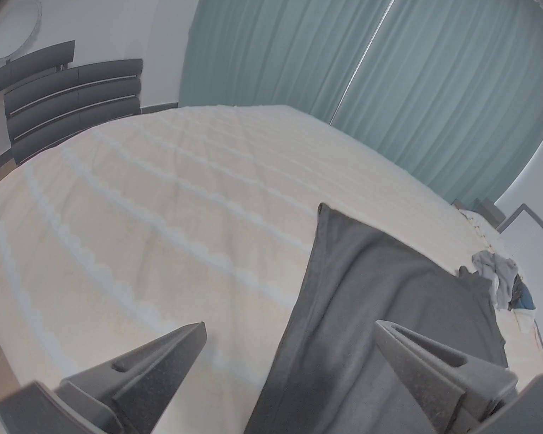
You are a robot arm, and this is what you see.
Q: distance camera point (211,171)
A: 28.5 centimetres
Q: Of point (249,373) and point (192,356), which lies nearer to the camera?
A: point (192,356)
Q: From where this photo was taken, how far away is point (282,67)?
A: 126.2 centimetres
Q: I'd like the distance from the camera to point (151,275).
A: 14.3 centimetres
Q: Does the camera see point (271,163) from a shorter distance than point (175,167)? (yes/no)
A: no
